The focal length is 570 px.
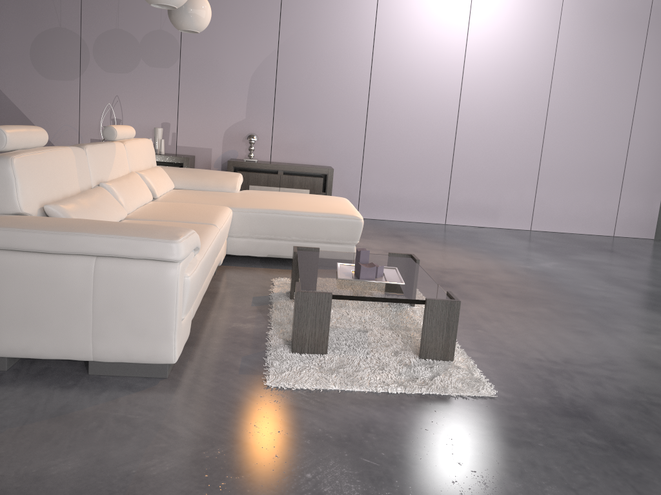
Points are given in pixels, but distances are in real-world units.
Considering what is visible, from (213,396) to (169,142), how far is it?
14.7 feet

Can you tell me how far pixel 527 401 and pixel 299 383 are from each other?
0.87 m

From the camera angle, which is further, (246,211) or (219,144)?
(219,144)

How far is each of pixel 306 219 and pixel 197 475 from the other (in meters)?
2.41

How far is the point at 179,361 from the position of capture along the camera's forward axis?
2.26m

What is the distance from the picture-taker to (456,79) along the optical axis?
618cm

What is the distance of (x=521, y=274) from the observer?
4272 mm

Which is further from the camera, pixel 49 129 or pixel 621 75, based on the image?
pixel 621 75

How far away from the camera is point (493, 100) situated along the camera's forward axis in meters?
6.25

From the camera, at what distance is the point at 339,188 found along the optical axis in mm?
6275

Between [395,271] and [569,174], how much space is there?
441 cm

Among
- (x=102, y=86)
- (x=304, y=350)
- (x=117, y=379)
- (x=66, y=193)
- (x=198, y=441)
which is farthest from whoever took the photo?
(x=102, y=86)

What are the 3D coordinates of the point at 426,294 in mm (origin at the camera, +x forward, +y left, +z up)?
(2525, -423, -331)

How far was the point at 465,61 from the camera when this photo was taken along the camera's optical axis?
6158 mm

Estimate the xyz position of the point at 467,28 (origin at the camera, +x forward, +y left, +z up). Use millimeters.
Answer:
(6100, -1464, 2044)

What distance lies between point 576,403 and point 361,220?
1.97 meters

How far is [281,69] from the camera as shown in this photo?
19.8 ft

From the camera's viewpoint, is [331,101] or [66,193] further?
[331,101]

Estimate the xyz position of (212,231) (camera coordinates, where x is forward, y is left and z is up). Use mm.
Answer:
(2909, 599, -63)

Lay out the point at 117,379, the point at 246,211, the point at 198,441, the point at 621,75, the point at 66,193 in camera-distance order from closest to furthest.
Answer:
the point at 198,441 < the point at 117,379 < the point at 66,193 < the point at 246,211 < the point at 621,75

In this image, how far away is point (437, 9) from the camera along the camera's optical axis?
604cm

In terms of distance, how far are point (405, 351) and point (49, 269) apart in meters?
1.47

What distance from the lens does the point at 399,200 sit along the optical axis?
6348 millimetres
